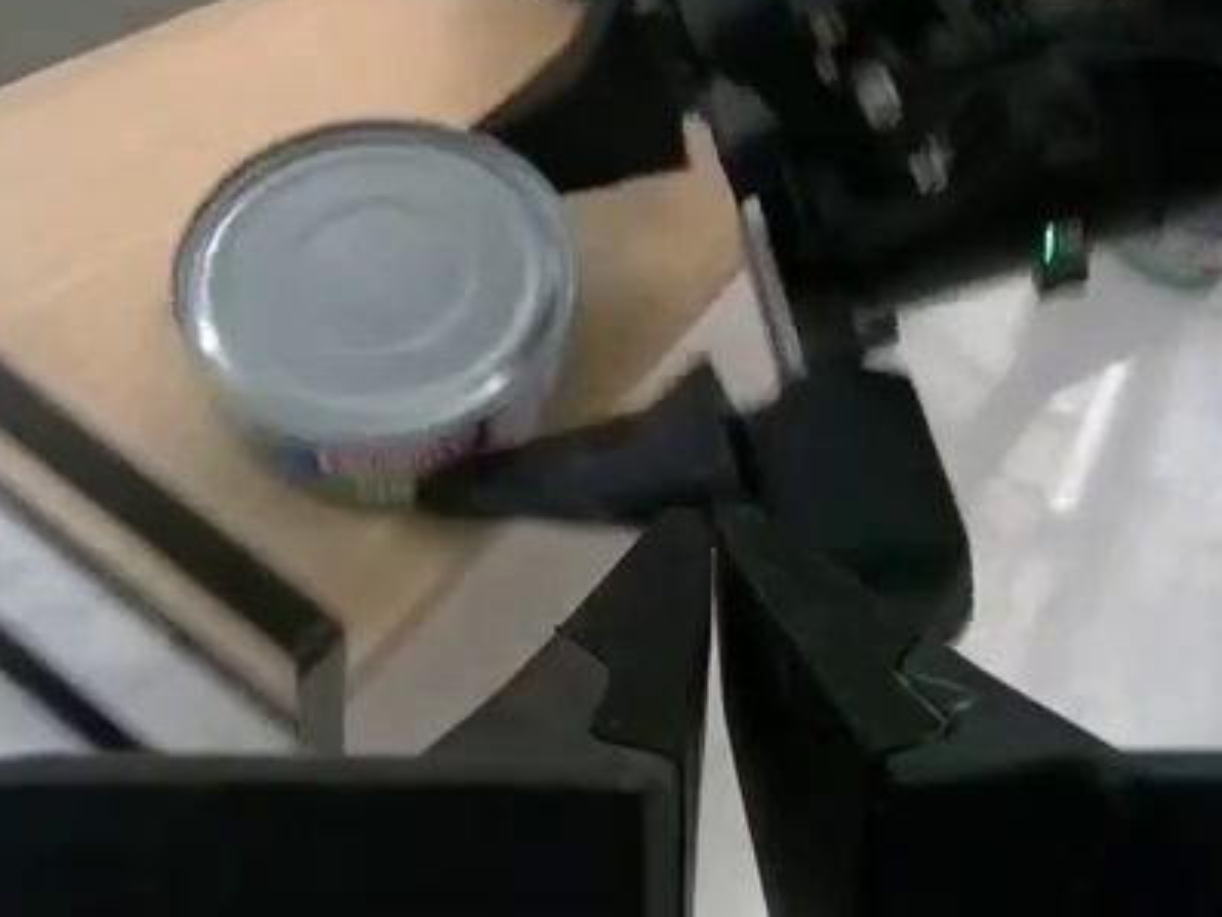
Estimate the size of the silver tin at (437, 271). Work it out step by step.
Real size ~ 8.3 cm
Edge pixels: (218, 389), (560, 206)
Size in the image = sqrt((560 - 218)**2 + (389 - 206)**2) = 388 px
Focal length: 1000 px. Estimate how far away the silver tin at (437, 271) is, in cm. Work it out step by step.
Distance from the camera = focal length * real size / size in the image = 1000 * 8.3 / 388 = 21.4 cm
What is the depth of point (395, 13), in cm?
32.9
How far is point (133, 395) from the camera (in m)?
0.22
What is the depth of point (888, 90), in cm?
16.8
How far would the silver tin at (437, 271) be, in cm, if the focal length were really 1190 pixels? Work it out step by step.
Distance from the camera = focal length * real size / size in the image = 1190 * 8.3 / 388 = 25.5 cm
